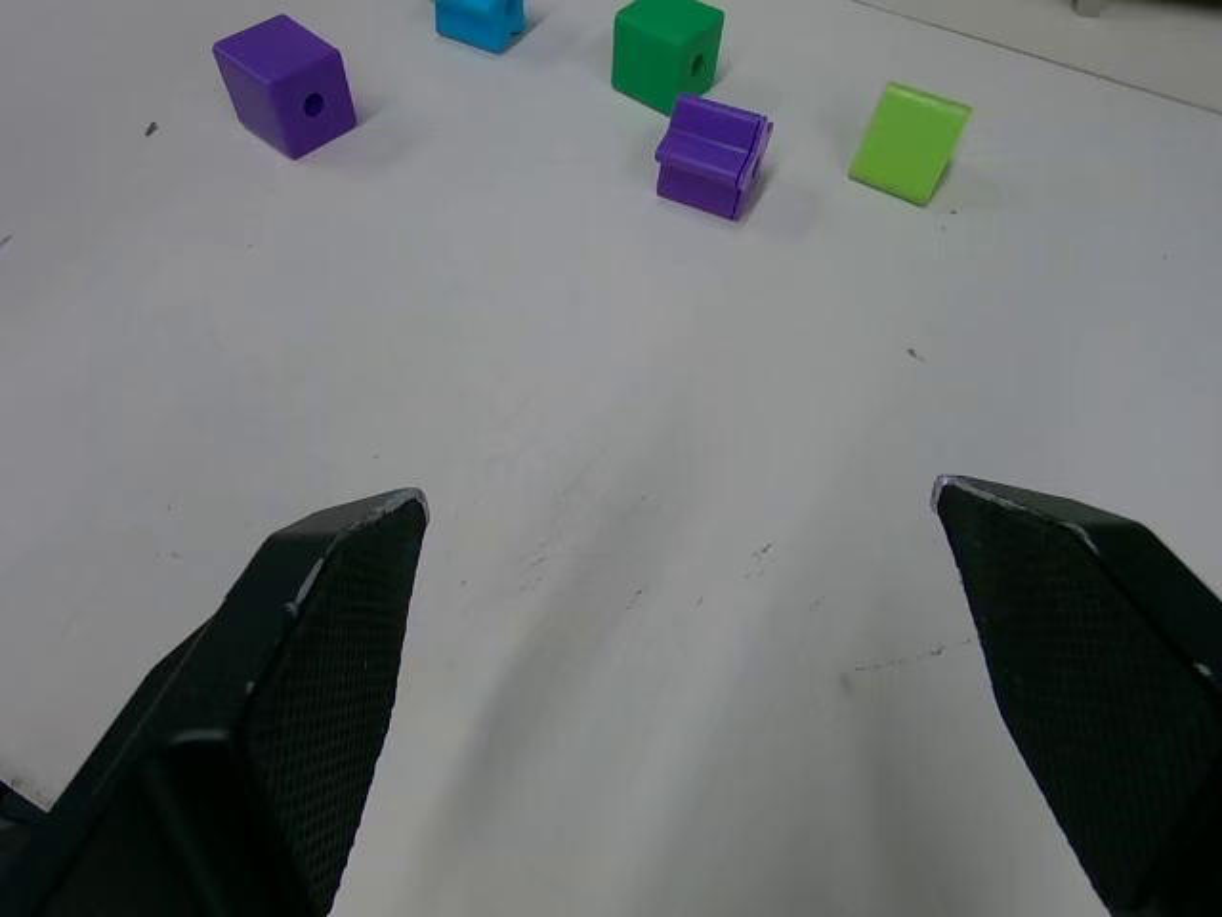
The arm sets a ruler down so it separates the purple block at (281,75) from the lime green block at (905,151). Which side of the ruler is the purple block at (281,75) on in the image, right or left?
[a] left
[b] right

[a] left

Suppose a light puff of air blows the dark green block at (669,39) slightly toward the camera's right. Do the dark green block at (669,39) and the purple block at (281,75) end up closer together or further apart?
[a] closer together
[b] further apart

[b] further apart

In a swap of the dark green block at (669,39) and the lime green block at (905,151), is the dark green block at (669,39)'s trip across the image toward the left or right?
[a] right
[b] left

[a] right

